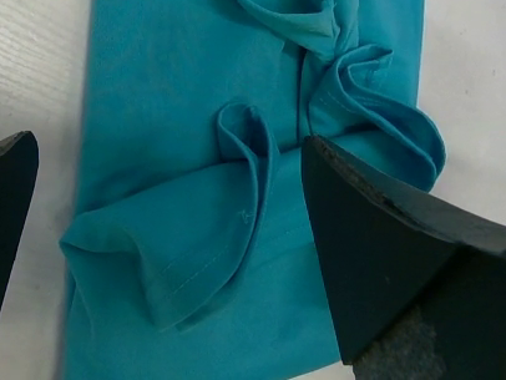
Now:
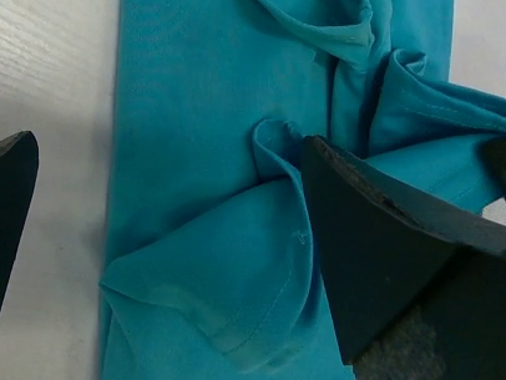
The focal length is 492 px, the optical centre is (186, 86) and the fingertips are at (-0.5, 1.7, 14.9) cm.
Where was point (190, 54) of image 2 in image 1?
[160, 40]
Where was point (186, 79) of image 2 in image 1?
[159, 64]
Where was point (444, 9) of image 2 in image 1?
[414, 6]
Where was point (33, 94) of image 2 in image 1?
[22, 81]
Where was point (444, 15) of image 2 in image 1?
[414, 12]
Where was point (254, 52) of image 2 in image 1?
[223, 40]
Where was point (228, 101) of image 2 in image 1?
[196, 85]
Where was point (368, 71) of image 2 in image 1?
[333, 62]
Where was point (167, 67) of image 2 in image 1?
[143, 54]
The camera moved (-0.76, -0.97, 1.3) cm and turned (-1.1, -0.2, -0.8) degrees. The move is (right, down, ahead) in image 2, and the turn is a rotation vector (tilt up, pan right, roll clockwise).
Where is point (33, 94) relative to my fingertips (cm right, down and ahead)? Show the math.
Same point in image 1: (22, 81)
Lens distortion: small
Without the rotation = (22, 81) rotated by (1.1, 0.2, 0.8) degrees = (24, 69)
Shift in y = 69 − 94 = -25 px
Pixels from centre = 69 − 86 = -17 px
Depth = (focal length × move down − pixels from centre × move ahead) / shift = (492 × (-0.97) − (-17) × 1.3) / (-25) = (-477.24 − (-22.1)) / (-25) = -455.14 / (-25) = 18.2 cm
Right of the camera = (x − centre x) × depth / focal length = (33 − 186) × 18.2 / 492 = -5.7 cm
Down from the camera = (y − centre y) × depth / focal length = (94 − 86) × 18.2 / 492 = 0.3 cm
Offset = (right, down, depth) − fingertips = (-5.7, 0.3, 18.2) − (-0.5, 1.7, 14.9) = (-5.2, -1.4, 3.3) cm
Between the fingers? no
